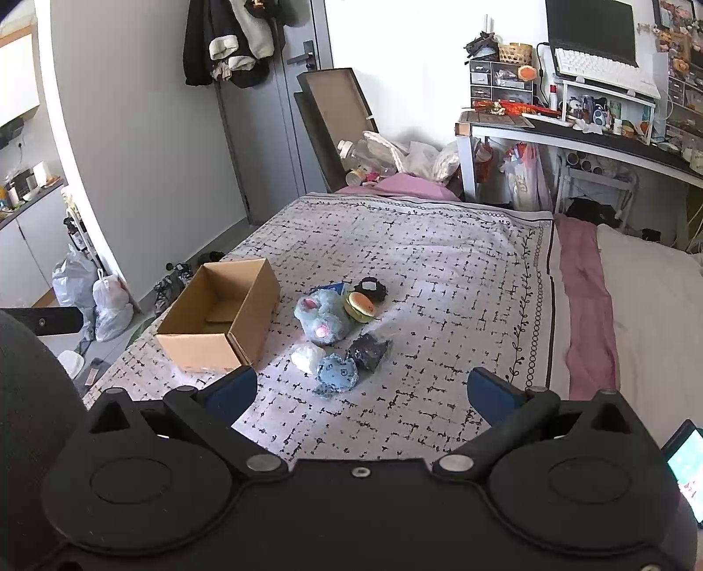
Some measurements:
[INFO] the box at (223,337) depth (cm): 43.8
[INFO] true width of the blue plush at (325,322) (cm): 7.0
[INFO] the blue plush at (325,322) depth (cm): 48.3
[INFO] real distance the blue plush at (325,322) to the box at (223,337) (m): 0.153
